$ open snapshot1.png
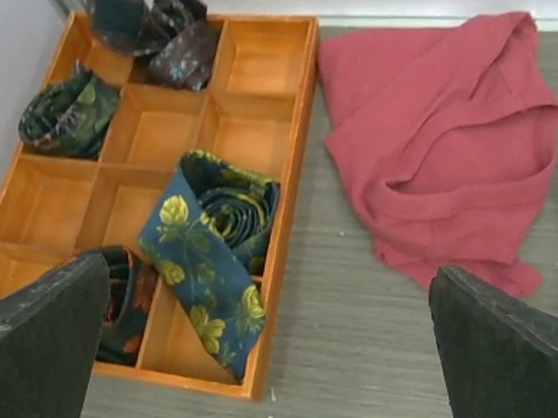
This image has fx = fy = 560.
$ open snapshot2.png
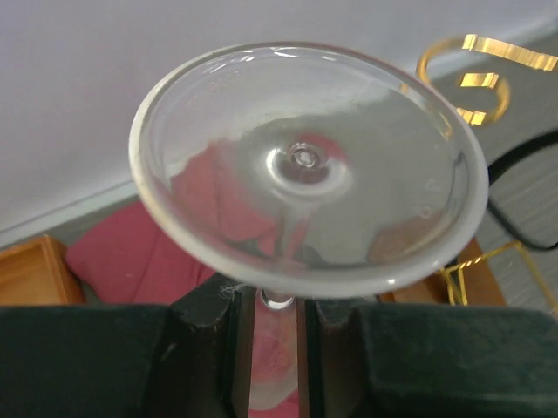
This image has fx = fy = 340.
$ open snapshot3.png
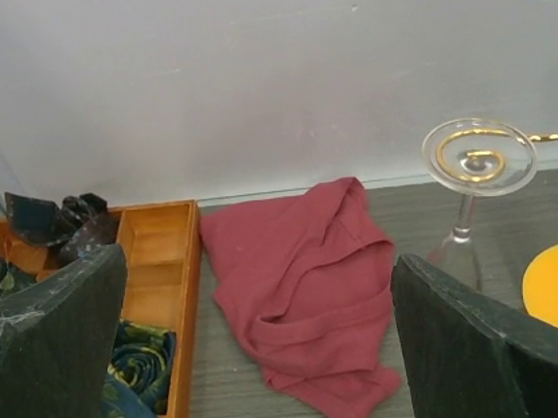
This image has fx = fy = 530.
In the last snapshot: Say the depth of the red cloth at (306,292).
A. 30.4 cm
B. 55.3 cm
B
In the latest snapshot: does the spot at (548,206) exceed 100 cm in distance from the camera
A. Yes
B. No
B
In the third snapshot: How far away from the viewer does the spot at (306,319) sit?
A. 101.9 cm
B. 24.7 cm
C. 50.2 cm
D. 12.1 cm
C
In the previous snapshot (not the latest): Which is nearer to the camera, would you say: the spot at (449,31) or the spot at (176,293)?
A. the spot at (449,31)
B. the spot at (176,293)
B
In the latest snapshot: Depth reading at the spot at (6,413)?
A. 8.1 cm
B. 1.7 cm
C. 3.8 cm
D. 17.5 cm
A
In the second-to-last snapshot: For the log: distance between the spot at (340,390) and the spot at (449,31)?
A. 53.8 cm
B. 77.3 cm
A
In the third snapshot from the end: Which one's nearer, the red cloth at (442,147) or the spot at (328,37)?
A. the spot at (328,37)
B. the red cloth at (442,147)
B
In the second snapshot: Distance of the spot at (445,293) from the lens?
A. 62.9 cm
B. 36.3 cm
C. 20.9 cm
B
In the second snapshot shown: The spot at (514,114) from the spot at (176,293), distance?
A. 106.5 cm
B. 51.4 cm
B
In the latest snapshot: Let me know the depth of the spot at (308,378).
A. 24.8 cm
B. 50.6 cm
B
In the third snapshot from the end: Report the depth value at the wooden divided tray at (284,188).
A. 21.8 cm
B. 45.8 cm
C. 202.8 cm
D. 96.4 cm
B
